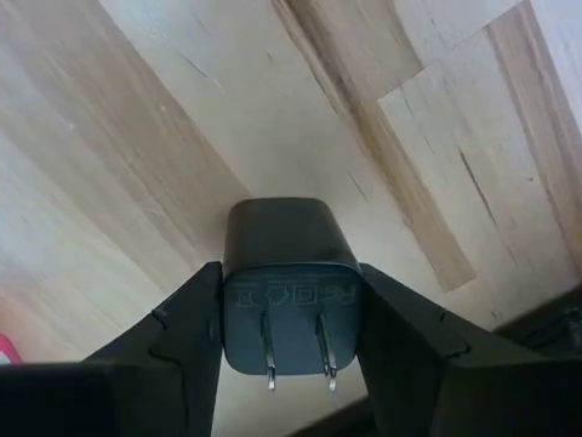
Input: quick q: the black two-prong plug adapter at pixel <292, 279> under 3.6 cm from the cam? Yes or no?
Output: no
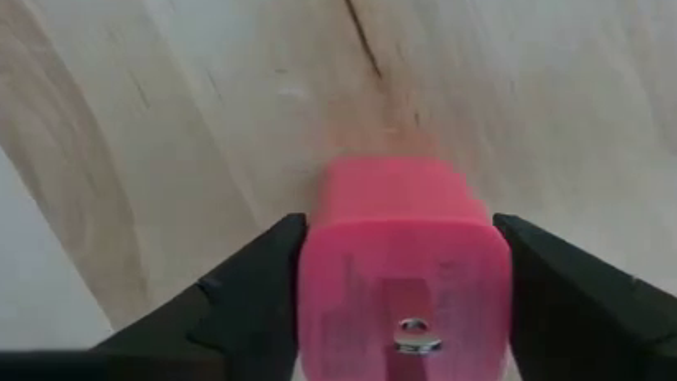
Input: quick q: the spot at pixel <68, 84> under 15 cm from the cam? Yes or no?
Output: yes
